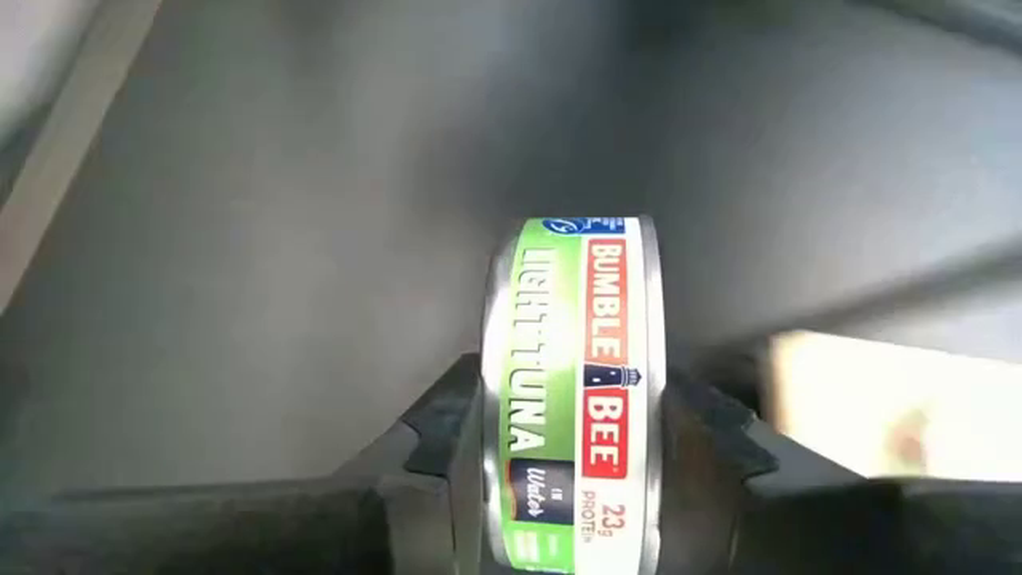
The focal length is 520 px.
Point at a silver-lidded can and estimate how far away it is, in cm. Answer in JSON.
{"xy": [572, 369], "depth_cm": 8.8}
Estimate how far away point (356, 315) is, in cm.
26.5
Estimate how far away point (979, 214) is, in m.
0.380
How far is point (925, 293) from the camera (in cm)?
34.8
